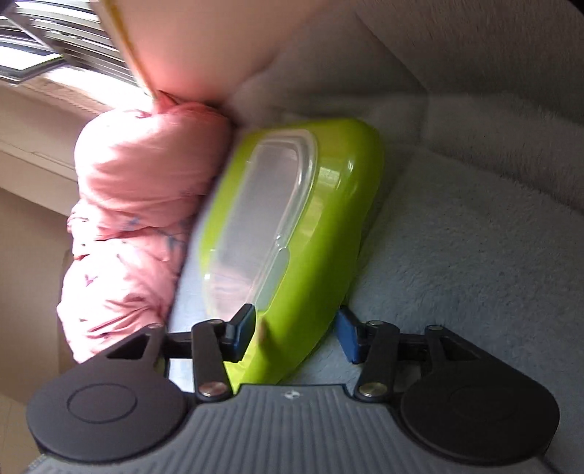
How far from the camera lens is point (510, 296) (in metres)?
0.085

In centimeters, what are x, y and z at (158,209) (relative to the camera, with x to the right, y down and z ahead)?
(-32.4, -9.0, 59.7)

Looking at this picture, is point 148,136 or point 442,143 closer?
point 442,143

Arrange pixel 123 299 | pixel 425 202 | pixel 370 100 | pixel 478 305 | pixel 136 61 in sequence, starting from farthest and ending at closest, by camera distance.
pixel 123 299 > pixel 136 61 > pixel 370 100 > pixel 425 202 > pixel 478 305

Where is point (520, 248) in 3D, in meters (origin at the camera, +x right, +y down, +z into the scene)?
(0.098, 0.001, 0.087)

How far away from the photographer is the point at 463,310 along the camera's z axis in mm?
102

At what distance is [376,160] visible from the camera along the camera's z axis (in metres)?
0.129

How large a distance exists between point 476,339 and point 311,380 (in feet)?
0.297

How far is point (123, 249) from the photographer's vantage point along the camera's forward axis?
0.580 metres

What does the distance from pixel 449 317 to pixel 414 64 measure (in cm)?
15.3

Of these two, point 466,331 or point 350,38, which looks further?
point 350,38

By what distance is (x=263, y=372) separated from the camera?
0.455ft

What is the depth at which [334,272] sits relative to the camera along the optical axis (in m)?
0.134

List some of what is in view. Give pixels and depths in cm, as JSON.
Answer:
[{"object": "green lid", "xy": [328, 204], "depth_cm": 12.9}]

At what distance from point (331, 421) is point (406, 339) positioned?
48 millimetres

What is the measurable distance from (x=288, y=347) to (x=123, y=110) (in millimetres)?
719

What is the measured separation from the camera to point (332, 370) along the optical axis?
140mm

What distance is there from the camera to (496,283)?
92mm
